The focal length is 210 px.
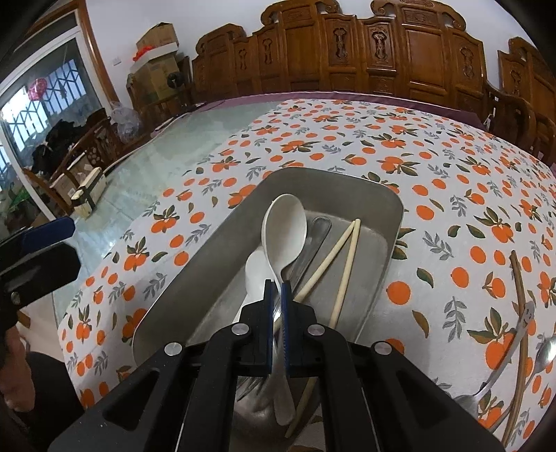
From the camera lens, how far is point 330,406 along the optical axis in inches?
1.72

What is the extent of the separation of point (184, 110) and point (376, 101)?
4.836 feet

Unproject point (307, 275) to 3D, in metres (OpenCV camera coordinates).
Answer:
(0.026, 0.034, 0.176)

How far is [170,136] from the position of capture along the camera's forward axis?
24.76 inches

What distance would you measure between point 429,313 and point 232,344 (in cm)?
15.0

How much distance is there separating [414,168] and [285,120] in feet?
1.018

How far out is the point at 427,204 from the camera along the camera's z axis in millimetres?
197

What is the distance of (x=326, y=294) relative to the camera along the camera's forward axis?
0.531ft

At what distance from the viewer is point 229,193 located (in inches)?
11.24

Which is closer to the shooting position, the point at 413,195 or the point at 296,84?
the point at 413,195

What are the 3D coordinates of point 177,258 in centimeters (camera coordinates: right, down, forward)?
(-11.5, 2.8, 22.7)

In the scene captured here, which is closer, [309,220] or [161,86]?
[309,220]

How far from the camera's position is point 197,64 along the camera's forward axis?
1.315m

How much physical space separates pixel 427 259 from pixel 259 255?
154 mm

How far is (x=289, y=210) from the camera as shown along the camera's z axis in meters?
0.180

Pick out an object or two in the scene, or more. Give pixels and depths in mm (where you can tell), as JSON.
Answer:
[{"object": "dark chopstick", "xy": [520, 289]}, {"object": "metal tray", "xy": [382, 250], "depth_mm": 174}, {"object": "white spoon", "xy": [284, 229], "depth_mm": 177}]

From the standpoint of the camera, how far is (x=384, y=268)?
0.160m

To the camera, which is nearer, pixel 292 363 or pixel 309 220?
pixel 292 363
